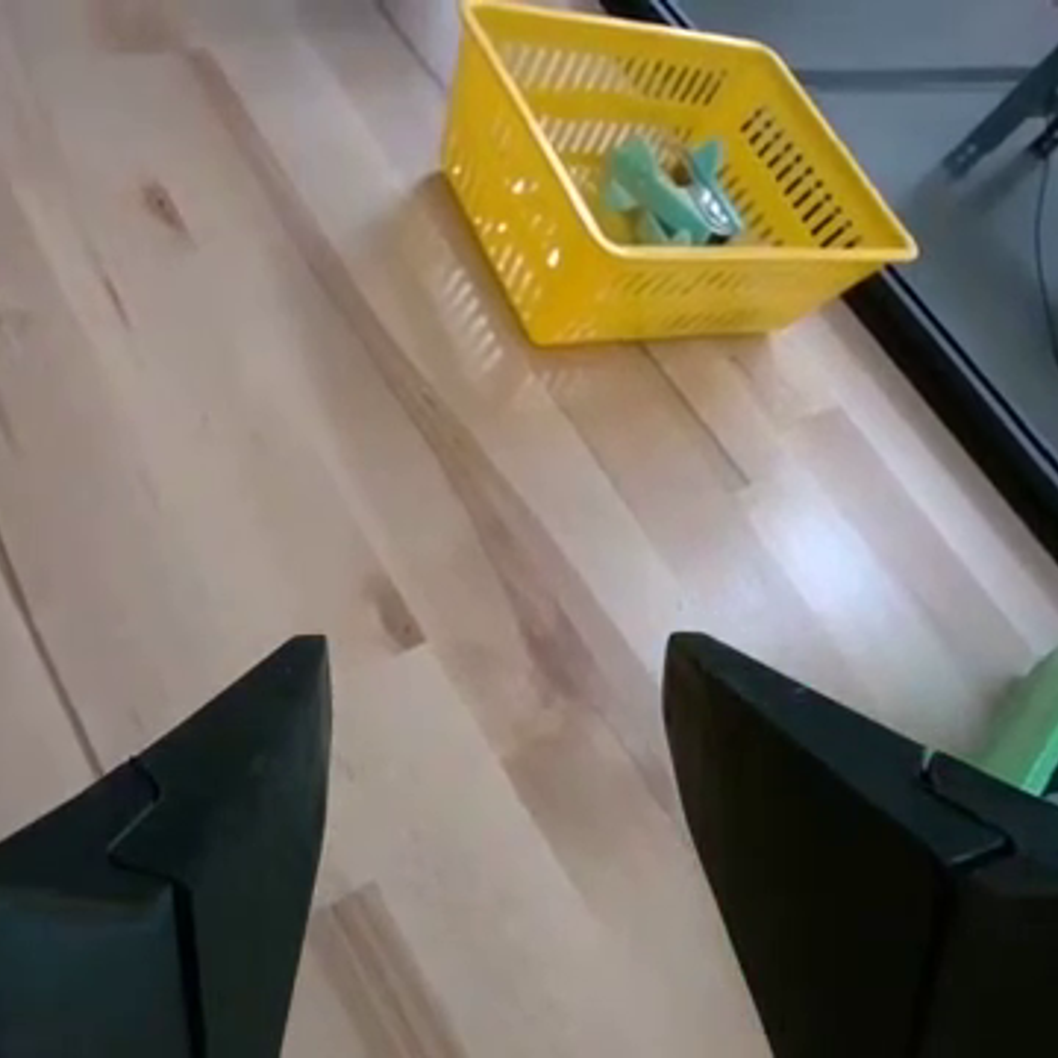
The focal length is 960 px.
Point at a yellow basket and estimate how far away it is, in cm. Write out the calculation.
Pixel: (574, 83)
Edge pixels: (448, 173), (859, 173)
Apparent span = 859 - 448 = 411 px
Actual span ≈ 15.5 cm
Depth = focal length * actual span / apparent span = 960 * 15.5 / 411 = 36.2 cm
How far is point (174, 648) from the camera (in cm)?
22.0
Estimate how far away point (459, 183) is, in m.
0.337
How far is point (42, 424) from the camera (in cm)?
23.5
